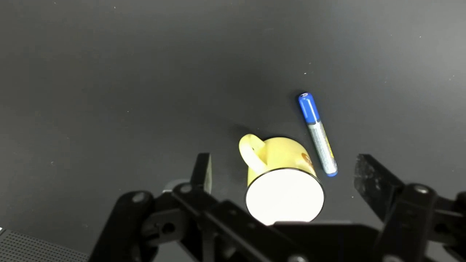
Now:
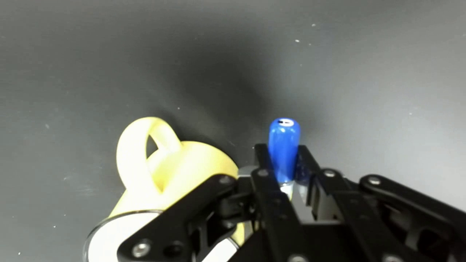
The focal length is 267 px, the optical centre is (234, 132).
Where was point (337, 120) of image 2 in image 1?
[345, 102]
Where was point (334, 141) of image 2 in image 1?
[349, 113]
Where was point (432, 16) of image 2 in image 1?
[369, 34]
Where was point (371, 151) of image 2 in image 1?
[373, 110]
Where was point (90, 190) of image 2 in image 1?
[225, 190]
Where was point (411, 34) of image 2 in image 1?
[362, 46]
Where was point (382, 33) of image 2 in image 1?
[347, 52]
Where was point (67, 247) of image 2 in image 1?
hidden
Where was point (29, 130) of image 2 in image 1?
[188, 168]
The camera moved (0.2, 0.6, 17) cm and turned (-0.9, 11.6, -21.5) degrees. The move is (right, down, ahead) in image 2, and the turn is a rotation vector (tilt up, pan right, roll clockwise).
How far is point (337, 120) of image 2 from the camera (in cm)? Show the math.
Match in image 1: (345, 102)
Lens distortion: small
With the camera's turn undone = (345, 102) rotated by (0.9, -11.6, 21.5) degrees = (291, 130)
Shift in x = 291 − 337 = -46 px
Pixels from centre = 291 − 234 = 57 px
Depth = (focal length × move right − pixels from centre × move ahead) ÷ shift = (267 × 0.2 − 57 × 17) ÷ (-46) = (53.4 − 969) ÷ (-46) = -915.6 ÷ (-46) = 19.9 cm
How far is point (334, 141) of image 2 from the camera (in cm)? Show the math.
Match in image 1: (349, 113)
Lens distortion: small
With the camera's turn undone = (349, 113) rotated by (0.9, -11.6, 21.5) degrees = (290, 141)
Shift in x = 290 − 334 = -44 px
Pixels from centre = 290 − 234 = 56 px
Depth = (focal length × move right − pixels from centre × move ahead) ÷ shift = (267 × 0.2 − 56 × 17) ÷ (-44) = (53.4 − 952) ÷ (-44) = -898.6 ÷ (-44) = 20.4 cm
